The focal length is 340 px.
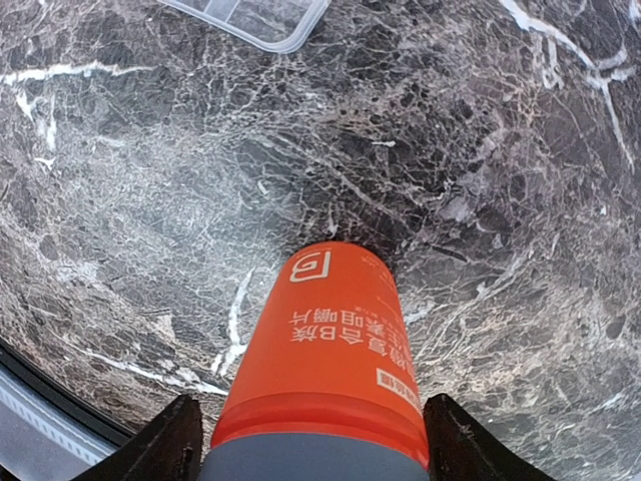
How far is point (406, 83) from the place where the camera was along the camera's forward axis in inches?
4.45

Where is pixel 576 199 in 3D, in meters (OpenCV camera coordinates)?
(0.117, -0.018, 0.120)

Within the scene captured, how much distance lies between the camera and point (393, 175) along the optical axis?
12.6 centimetres

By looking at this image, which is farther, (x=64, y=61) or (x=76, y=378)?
(x=76, y=378)

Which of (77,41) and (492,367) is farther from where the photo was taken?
(492,367)

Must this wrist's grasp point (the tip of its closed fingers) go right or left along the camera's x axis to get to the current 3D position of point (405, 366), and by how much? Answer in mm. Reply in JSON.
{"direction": "right", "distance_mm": 24}

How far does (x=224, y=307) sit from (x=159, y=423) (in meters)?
0.084

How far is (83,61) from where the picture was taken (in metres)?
0.118

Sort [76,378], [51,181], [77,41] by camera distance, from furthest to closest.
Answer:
1. [76,378]
2. [51,181]
3. [77,41]

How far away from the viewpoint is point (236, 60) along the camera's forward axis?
116 millimetres

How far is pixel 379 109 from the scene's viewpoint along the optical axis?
0.118 m

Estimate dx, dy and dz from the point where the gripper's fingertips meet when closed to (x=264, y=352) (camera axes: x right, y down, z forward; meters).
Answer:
(-0.012, -0.025, -0.014)

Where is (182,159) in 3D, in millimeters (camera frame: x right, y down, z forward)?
(-53, -34, 132)

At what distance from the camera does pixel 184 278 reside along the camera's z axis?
0.502 ft

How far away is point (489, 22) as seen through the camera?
0.326 feet

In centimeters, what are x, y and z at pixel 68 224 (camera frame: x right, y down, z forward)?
(-12.8, -0.9, 15.0)

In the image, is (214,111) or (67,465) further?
(67,465)

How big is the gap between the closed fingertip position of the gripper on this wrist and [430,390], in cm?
9.9

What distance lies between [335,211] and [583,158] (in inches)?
4.43

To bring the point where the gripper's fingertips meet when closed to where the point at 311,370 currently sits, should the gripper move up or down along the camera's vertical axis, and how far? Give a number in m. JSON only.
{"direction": "up", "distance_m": 0.025}

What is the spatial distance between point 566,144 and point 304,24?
11.5 centimetres

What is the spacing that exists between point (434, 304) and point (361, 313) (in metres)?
0.069

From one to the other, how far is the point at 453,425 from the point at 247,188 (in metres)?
0.110

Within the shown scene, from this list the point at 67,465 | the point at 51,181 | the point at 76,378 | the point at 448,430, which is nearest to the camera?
the point at 448,430

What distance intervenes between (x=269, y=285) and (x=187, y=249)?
0.133 feet

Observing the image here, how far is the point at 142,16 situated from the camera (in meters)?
0.110

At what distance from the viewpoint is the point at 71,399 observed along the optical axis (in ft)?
0.695
